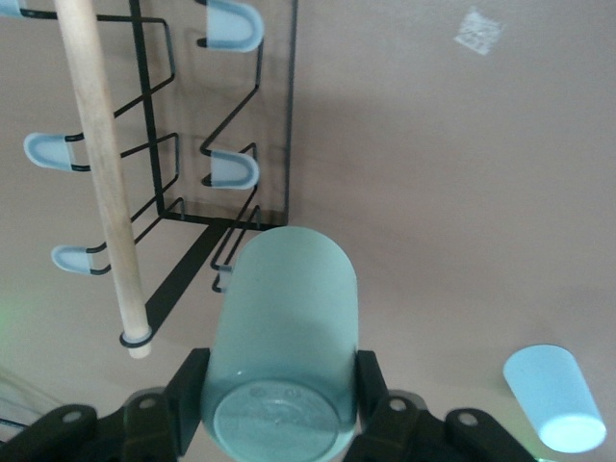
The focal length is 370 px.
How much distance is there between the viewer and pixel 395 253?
1.238ft

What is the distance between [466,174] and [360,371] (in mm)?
251

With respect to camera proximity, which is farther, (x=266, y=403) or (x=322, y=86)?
(x=322, y=86)

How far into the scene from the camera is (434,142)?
0.321 m

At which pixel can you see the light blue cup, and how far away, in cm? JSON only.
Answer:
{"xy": [555, 397], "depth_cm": 36.6}

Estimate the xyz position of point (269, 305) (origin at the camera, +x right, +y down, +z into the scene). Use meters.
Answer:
(-0.016, 0.028, 0.144)

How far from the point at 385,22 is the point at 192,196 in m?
0.234

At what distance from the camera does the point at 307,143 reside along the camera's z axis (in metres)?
0.335

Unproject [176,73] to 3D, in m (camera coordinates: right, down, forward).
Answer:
(-0.115, -0.137, 0.319)

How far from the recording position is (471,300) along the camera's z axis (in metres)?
0.394

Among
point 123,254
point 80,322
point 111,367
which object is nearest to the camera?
point 123,254

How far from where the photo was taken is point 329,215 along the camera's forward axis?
366 mm

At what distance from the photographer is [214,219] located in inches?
14.97

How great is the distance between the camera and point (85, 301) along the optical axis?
463mm

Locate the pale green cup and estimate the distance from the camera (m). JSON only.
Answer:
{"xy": [285, 308], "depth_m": 0.142}

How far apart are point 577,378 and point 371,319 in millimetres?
219

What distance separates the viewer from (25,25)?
314mm

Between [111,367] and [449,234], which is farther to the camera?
[111,367]

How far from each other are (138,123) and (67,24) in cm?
21.1
